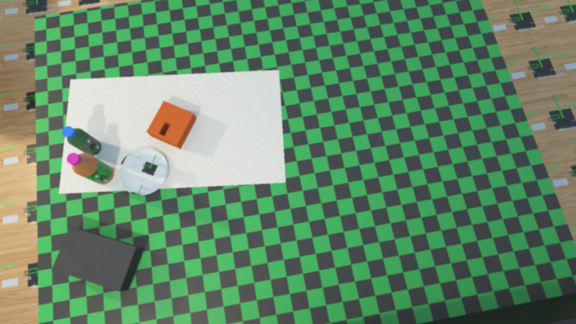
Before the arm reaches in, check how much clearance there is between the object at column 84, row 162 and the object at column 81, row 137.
Approx. 0.036 m.
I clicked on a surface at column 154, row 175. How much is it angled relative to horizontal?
Approx. 0°.
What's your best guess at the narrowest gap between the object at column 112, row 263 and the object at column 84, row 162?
Approx. 0.132 m.
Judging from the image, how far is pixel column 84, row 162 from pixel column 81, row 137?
Approx. 0.096 m.
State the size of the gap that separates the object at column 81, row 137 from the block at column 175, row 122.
Approx. 0.148 m.
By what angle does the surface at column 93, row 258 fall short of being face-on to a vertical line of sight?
Approx. 0°.
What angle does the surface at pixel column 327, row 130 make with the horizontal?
Approx. 0°.
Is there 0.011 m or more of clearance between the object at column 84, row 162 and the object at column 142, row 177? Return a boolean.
True
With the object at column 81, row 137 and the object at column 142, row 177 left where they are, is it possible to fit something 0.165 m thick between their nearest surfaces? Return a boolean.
False
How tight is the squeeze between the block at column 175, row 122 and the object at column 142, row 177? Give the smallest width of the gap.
Approx. 0.033 m.
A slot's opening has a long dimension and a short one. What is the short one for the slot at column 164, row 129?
Approx. 0.019 m.
